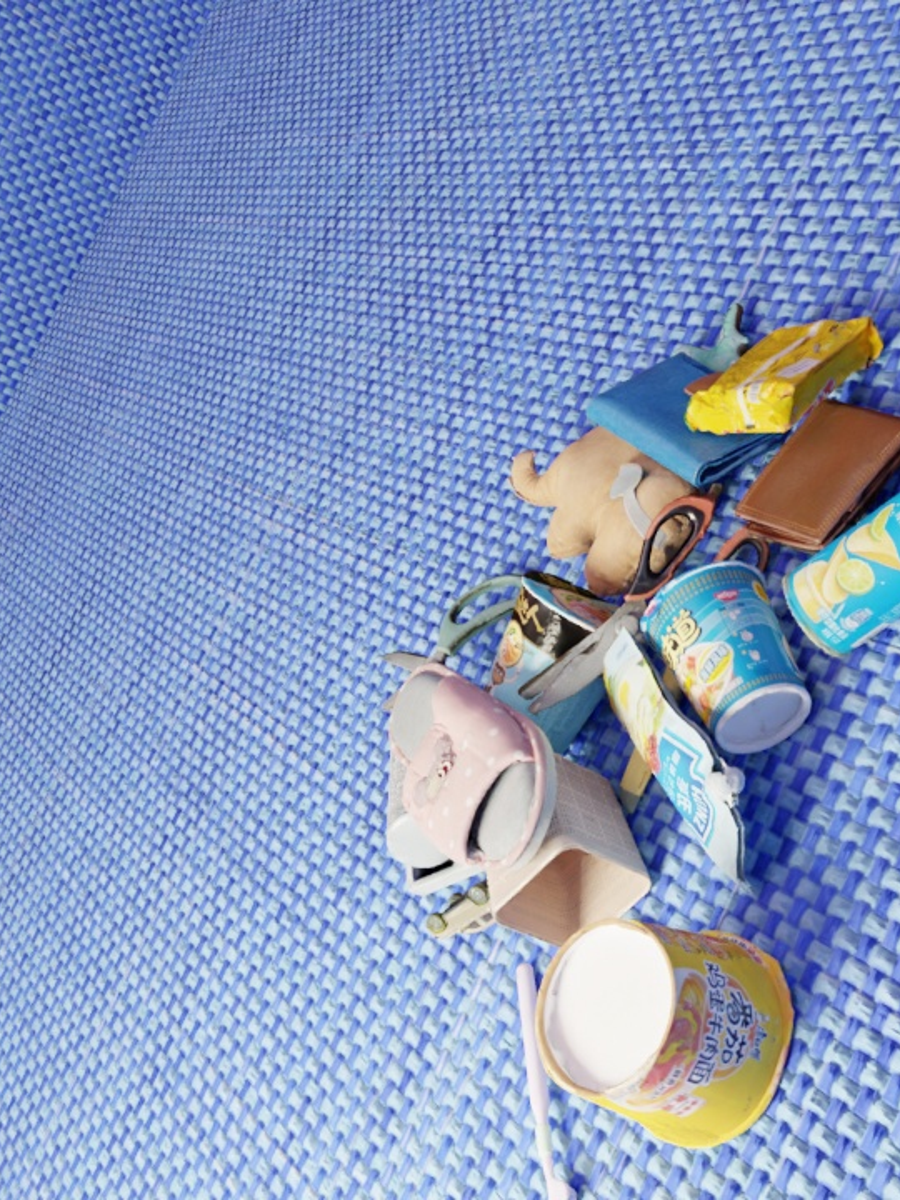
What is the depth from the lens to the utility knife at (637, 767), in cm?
115.0
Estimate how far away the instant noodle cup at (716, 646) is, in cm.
106.3
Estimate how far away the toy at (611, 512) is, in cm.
125.6
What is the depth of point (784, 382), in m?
1.114
